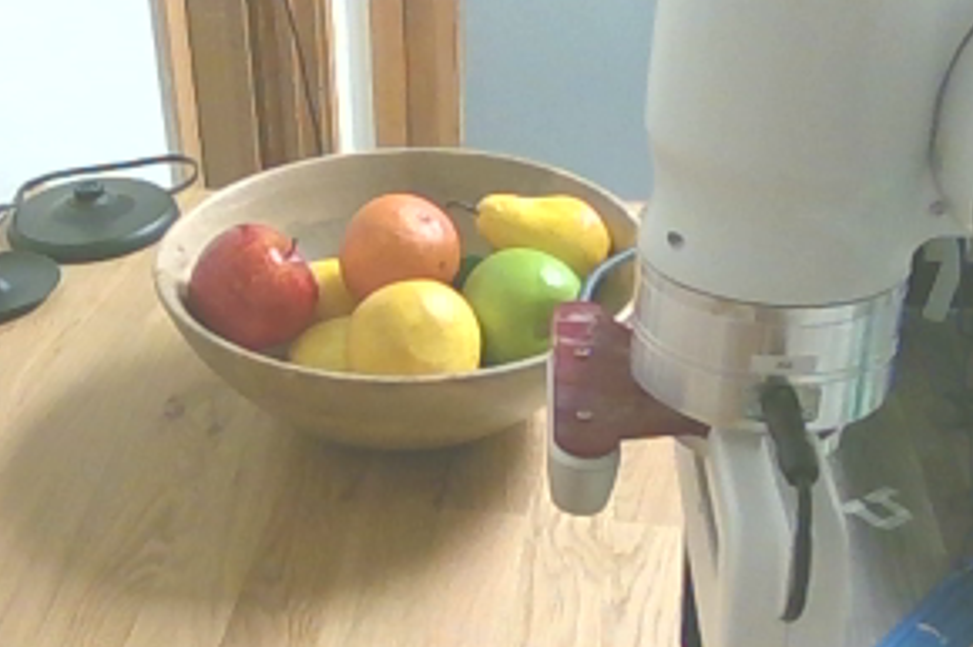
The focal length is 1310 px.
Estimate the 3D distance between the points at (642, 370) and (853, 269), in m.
0.08
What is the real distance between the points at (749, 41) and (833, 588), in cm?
16.0
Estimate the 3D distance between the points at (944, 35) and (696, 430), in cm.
14.8
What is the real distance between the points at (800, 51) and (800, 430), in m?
0.11
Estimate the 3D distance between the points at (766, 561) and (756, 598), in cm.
1.2
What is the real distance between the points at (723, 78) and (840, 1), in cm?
3.7
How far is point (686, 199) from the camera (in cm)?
40.9
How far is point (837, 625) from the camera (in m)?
0.39
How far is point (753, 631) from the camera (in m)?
0.39
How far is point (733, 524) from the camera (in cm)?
39.2
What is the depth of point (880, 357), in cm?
41.6
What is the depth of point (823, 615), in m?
0.39
